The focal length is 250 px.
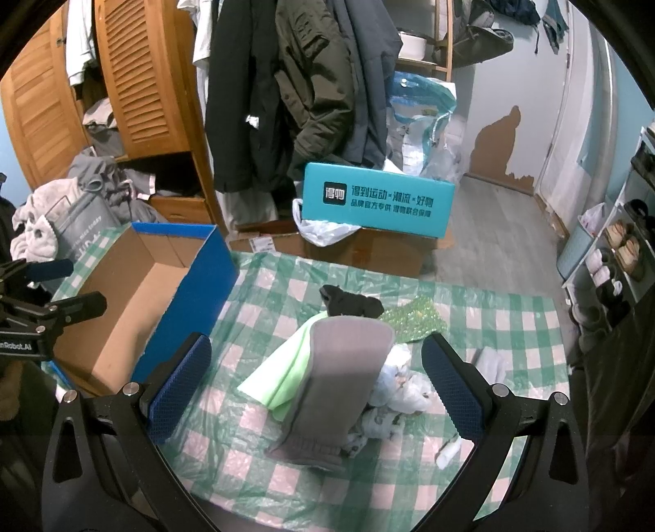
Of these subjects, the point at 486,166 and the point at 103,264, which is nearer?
the point at 103,264

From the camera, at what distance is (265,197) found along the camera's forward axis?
89.2cm

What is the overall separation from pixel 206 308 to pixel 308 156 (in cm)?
36.9

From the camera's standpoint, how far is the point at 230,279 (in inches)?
15.42

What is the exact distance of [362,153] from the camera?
529 mm

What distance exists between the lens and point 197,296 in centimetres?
30.3

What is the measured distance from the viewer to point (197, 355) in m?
0.088

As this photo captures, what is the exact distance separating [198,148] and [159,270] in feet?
1.648

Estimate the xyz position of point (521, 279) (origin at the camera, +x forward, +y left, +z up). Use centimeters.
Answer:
(81.7, -87.1, -6.2)

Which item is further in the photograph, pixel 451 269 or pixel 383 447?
pixel 451 269

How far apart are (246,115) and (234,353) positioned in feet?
1.796

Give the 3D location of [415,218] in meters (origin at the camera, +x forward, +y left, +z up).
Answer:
(0.533, -0.222, 0.104)

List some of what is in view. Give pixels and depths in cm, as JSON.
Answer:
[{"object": "tabletop", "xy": [491, 323], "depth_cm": 33.2}, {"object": "light green cloth", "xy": [283, 380], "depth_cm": 29.9}, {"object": "black sock", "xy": [350, 300], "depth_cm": 34.4}, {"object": "grey sock", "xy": [339, 380], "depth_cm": 25.3}]

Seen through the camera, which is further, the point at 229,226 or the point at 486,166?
the point at 486,166

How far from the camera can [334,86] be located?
1.362 ft

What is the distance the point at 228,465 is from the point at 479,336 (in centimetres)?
39.8

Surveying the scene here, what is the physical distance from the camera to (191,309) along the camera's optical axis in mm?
293

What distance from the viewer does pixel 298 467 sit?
0.741 ft
